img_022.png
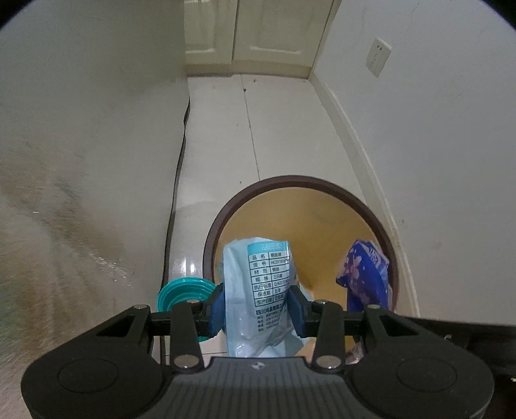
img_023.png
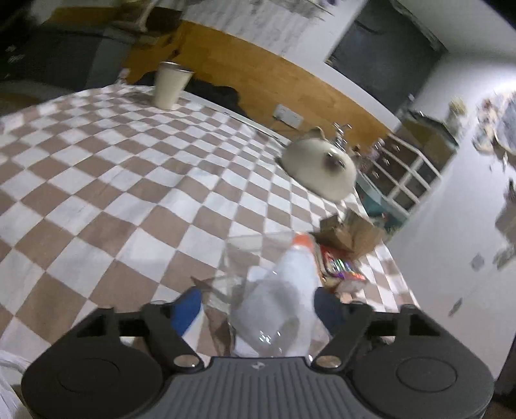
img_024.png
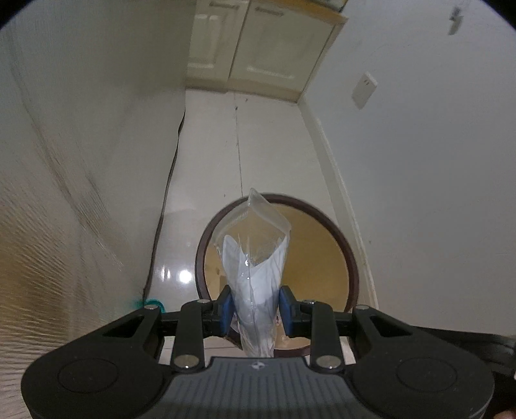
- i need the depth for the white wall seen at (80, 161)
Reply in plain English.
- The distance between the camera and the white wall seen at (80, 161) comes out to 6.4 inches.
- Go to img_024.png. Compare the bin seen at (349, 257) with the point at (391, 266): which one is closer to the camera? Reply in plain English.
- The nearer to the camera, of the bin seen at (349, 257) and the point at (391, 266), is the bin seen at (349, 257).
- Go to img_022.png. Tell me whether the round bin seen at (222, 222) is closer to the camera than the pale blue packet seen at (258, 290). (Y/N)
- N
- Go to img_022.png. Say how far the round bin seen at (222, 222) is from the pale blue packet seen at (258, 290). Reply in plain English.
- The straight-line distance between the round bin seen at (222, 222) and the pale blue packet seen at (258, 290) is 6.6 inches.
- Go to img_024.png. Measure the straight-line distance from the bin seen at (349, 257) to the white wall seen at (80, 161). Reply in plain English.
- The direct distance between the bin seen at (349, 257) and the white wall seen at (80, 161) works out to 15.0 inches.
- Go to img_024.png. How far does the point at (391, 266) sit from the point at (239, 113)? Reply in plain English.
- Between the point at (239, 113) and the point at (391, 266), the distance is 30.3 inches.
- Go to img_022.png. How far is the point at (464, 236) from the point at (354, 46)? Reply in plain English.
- Measured point to point, the point at (464, 236) and the point at (354, 46) are 25.8 inches apart.
